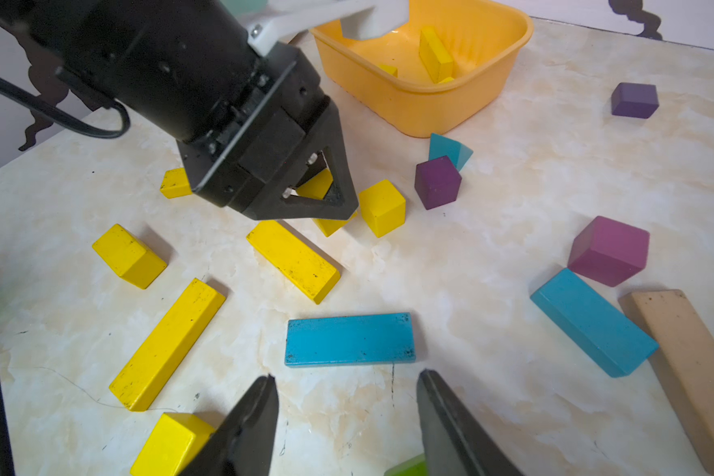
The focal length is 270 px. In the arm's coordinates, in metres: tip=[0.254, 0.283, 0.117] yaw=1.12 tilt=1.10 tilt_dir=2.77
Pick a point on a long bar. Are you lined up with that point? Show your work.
Long bar: pixel (168, 344)
Going straight down, the gripper lands at: (371, 417)
Error right in the image ~ -0.153 m
Error up in the image ~ 0.043 m
Image right, in the arm's axes = (cos(yaw), sin(yaw)) = (cos(1.12), sin(1.12)) = (0.436, 0.900)
Image up, in the arm's axes = (-sin(yaw), cos(yaw)) = (-0.900, 0.436)
Move = error right * image right + error up * image up = -0.153 * (0.436, 0.900) + 0.043 * (-0.900, 0.436) = (-0.105, -0.119) m
Goal = tip + move = (0.254, 0.283) + (-0.105, -0.119) = (0.149, 0.164) m
Distance to move = sqrt((-0.105)**2 + (-0.119)**2) = 0.159 m
Lined up (within 0.02 m)? 0.159 >= 0.02, so no
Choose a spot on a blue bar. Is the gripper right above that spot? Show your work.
Blue bar: pixel (348, 338)
Going straight down, the gripper lands at: (371, 417)
Error right in the image ~ -0.013 m
Error up in the image ~ 0.043 m
Image right, in the arm's axes = (cos(yaw), sin(yaw)) = (cos(1.12), sin(1.12)) = (0.436, 0.900)
Image up, in the arm's axes = (-sin(yaw), cos(yaw)) = (-0.900, 0.436)
Move = error right * image right + error up * image up = -0.013 * (0.436, 0.900) + 0.043 * (-0.900, 0.436) = (-0.044, 0.007) m
Goal = tip + move = (0.254, 0.283) + (-0.044, 0.007) = (0.210, 0.290) m
Distance to move = sqrt((-0.044)**2 + 0.007**2) = 0.045 m
Lined up (within 0.02 m)? 0.045 >= 0.02, so no
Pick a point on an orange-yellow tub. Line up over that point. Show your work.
Orange-yellow tub: pixel (422, 100)
Going straight down, the gripper lands at: (371, 417)
Error right in the image ~ 0.062 m
Error up in the image ~ 0.229 m
Image right, in the arm's axes = (cos(yaw), sin(yaw)) = (cos(1.12), sin(1.12)) = (0.436, 0.900)
Image up, in the arm's axes = (-sin(yaw), cos(yaw)) = (-0.900, 0.436)
Move = error right * image right + error up * image up = 0.062 * (0.436, 0.900) + 0.229 * (-0.900, 0.436) = (-0.179, 0.156) m
Goal = tip + move = (0.254, 0.283) + (-0.179, 0.156) = (0.075, 0.439) m
Distance to move = sqrt((-0.179)**2 + 0.156**2) = 0.237 m
Lined up to begin with (within 0.02 m)? 0.237 >= 0.02, so no
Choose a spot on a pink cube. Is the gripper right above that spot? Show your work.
Pink cube: pixel (608, 248)
Going straight down, the gripper lands at: (371, 417)
Error right in the image ~ 0.165 m
Error up in the image ~ 0.086 m
Image right, in the arm's axes = (cos(yaw), sin(yaw)) = (cos(1.12), sin(1.12)) = (0.436, 0.900)
Image up, in the arm's axes = (-sin(yaw), cos(yaw)) = (-0.900, 0.436)
Move = error right * image right + error up * image up = 0.165 * (0.436, 0.900) + 0.086 * (-0.900, 0.436) = (-0.005, 0.186) m
Goal = tip + move = (0.254, 0.283) + (-0.005, 0.186) = (0.249, 0.469) m
Distance to move = sqrt((-0.005)**2 + 0.186**2) = 0.186 m
Lined up (within 0.02 m)? 0.186 >= 0.02, so no
